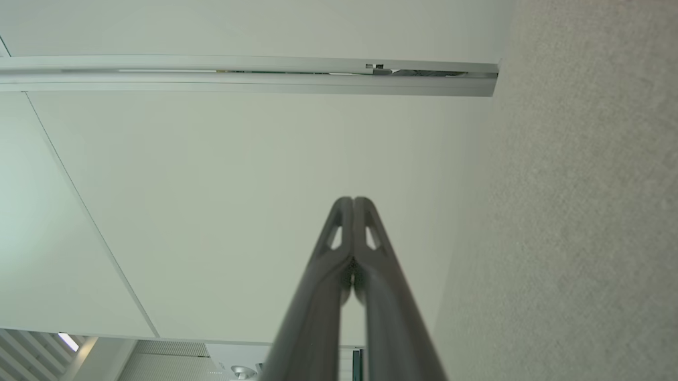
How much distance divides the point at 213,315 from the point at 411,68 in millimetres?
1024

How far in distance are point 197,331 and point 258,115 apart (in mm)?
917

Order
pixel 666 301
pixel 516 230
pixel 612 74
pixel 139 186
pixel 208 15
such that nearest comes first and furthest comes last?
pixel 666 301 → pixel 612 74 → pixel 516 230 → pixel 208 15 → pixel 139 186

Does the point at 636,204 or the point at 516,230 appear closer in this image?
the point at 636,204

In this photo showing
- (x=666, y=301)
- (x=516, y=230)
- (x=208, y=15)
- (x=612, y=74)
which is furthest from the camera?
(x=208, y=15)

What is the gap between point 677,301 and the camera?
129 millimetres

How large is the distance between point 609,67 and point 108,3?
2.502ft

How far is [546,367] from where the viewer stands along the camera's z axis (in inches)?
8.77

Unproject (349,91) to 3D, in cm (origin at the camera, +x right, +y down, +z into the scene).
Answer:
(2.0, -19.9, 65.1)

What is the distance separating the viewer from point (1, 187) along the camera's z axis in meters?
0.87

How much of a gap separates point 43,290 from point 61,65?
858 mm

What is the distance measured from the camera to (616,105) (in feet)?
0.54

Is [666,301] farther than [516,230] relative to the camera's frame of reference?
No

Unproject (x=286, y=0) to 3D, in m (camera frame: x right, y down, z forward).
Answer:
(-0.093, -0.334, 0.572)

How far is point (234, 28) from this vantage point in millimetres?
605

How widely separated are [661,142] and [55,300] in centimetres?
157.0

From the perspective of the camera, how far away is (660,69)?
0.453ft

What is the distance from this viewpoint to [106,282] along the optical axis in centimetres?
107.4

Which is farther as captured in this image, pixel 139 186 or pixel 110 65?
pixel 139 186

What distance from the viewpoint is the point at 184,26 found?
0.61 metres

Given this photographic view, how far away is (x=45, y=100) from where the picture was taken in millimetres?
718

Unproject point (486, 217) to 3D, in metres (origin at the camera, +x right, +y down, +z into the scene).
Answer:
(0.158, 0.029, 0.344)

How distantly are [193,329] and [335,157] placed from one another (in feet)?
2.98
